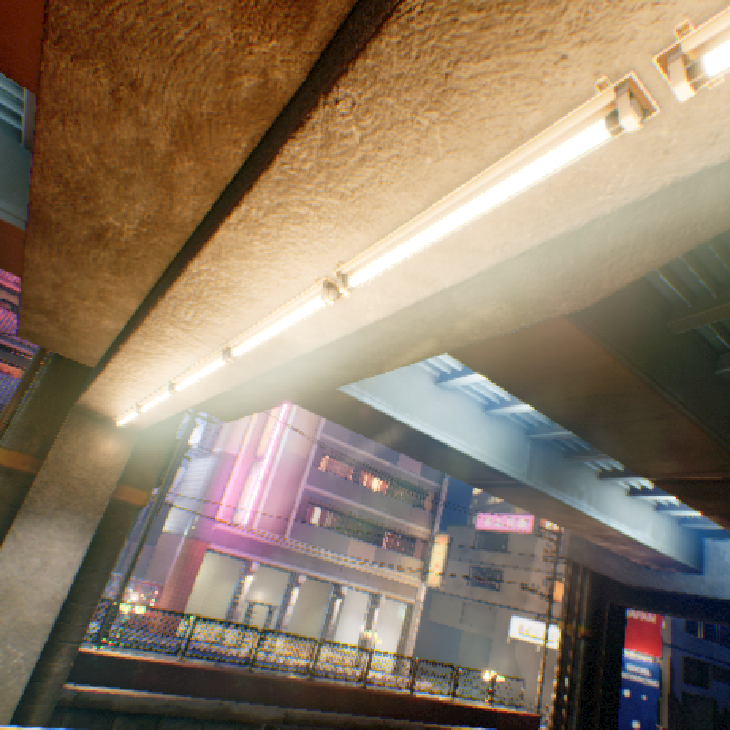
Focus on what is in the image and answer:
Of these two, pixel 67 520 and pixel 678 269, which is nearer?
pixel 678 269

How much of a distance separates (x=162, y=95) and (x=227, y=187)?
837mm

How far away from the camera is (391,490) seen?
3388cm

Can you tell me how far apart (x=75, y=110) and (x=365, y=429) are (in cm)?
952

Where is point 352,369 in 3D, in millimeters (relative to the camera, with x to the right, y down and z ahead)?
(-160, 93, 7280)

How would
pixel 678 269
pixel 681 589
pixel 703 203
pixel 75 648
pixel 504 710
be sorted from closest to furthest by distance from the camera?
pixel 703 203 → pixel 678 269 → pixel 75 648 → pixel 681 589 → pixel 504 710

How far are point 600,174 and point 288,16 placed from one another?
6.50 ft

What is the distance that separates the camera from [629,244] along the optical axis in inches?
157

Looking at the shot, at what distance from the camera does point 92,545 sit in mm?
11685

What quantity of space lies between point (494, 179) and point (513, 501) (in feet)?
46.7

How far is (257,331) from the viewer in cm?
539

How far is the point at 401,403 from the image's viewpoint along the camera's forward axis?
11459 millimetres

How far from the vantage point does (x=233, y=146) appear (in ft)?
13.2

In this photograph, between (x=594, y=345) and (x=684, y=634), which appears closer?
(x=594, y=345)

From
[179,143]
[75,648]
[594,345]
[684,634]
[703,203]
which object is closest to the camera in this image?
[703,203]

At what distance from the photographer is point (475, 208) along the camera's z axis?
2.84m

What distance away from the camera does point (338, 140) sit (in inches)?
113

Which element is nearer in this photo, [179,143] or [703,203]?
[703,203]

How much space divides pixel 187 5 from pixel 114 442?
10862 millimetres

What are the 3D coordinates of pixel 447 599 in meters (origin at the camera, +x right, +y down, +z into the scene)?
(7.24, 20.48, 42.48)

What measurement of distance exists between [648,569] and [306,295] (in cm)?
2101

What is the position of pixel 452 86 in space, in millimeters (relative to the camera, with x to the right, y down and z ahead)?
(408, -1269, 2398)

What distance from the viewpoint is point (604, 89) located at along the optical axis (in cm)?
219
